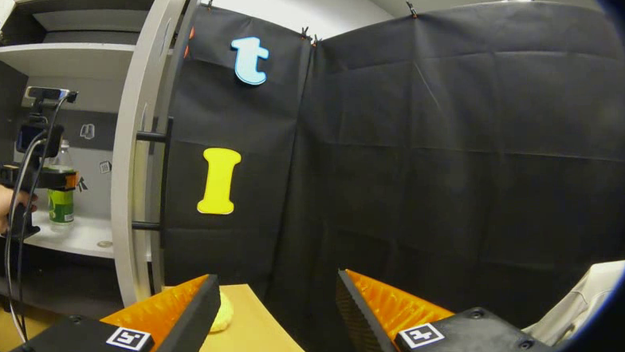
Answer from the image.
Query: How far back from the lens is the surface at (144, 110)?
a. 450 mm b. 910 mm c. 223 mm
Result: c
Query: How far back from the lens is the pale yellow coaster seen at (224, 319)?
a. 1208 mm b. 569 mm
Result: b
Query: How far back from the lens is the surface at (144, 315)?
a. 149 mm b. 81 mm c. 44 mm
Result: b
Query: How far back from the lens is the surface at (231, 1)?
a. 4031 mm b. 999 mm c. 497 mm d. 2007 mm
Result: b
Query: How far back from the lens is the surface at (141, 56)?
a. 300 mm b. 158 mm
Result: b
